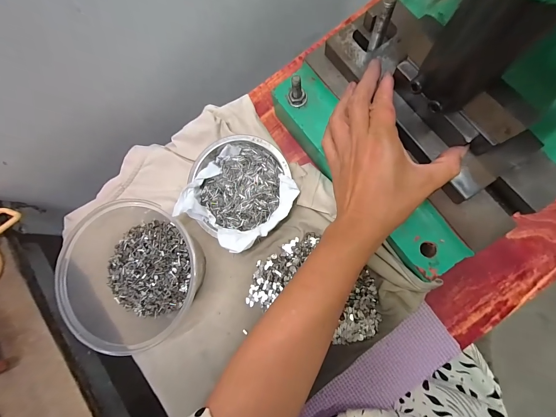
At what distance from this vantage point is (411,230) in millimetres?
253

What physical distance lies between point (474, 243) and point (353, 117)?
0.156 m

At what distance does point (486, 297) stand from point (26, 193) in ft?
1.939

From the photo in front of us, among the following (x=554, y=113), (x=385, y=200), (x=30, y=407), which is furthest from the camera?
(x=30, y=407)

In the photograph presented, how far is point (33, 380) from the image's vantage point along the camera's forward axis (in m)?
0.284

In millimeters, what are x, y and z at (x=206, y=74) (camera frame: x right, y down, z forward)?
(-108, -202, 396)

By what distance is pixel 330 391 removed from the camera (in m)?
0.282

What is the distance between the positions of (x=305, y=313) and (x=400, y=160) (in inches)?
5.67

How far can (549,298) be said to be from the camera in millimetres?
926

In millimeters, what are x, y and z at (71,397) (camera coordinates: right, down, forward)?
(-220, 202, 279)

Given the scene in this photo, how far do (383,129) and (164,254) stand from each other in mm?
250

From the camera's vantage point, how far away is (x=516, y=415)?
849mm

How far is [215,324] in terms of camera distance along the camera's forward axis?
0.981 feet

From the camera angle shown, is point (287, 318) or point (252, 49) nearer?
point (287, 318)

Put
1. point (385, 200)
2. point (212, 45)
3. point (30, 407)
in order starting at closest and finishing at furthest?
point (385, 200), point (30, 407), point (212, 45)

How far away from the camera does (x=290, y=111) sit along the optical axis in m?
0.283

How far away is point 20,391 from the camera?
0.924 feet

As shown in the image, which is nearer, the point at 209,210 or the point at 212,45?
the point at 209,210

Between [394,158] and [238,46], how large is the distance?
32.6 cm

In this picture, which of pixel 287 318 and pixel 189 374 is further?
pixel 189 374

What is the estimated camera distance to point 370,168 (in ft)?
0.679

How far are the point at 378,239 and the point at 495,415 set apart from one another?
0.250 metres

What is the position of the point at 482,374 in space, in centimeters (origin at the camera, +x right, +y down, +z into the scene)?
(28.2, 22.9, 36.2)
